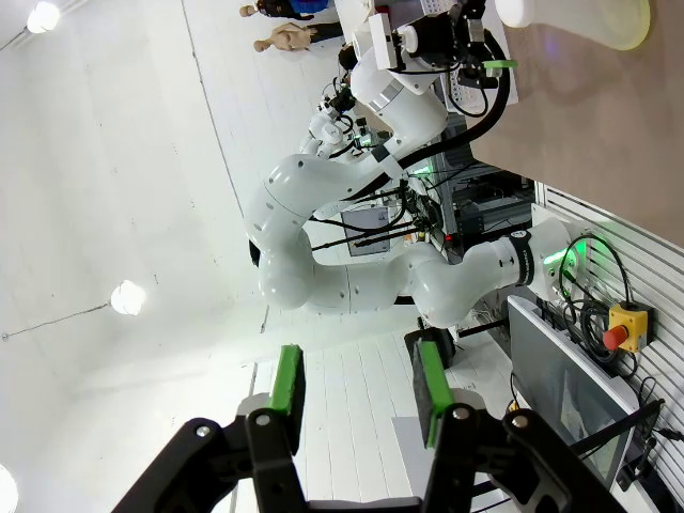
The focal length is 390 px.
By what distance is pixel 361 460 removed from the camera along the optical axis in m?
2.327

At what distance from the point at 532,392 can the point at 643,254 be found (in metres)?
0.647

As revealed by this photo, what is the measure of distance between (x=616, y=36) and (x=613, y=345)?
0.503 metres

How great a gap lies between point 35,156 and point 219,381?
4091 mm

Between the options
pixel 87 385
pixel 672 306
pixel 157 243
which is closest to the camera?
pixel 672 306

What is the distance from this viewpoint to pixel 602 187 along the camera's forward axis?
458mm

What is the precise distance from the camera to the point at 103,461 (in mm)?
2576

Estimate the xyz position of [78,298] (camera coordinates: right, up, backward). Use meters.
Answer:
(-3.707, -0.531, -4.495)

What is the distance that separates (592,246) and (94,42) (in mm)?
5987

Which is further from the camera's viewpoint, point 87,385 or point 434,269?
point 87,385

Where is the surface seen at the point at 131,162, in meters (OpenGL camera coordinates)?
(-2.848, 1.314, -4.547)

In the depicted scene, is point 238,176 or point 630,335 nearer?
point 630,335

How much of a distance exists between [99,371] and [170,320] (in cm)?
129.4

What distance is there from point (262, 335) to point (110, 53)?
4326 mm

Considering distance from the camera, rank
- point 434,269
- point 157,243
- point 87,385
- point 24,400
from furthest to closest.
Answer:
point 157,243
point 87,385
point 24,400
point 434,269

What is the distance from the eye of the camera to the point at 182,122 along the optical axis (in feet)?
14.837

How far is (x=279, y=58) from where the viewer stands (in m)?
4.477

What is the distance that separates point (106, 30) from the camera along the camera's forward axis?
3.949 metres

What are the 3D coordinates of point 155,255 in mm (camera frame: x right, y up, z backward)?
(-2605, 66, -4920)

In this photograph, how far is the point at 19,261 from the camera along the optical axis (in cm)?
347.1

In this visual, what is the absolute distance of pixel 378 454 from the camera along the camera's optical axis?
2.342 metres

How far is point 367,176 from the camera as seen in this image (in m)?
0.619

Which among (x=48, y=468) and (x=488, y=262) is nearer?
(x=488, y=262)
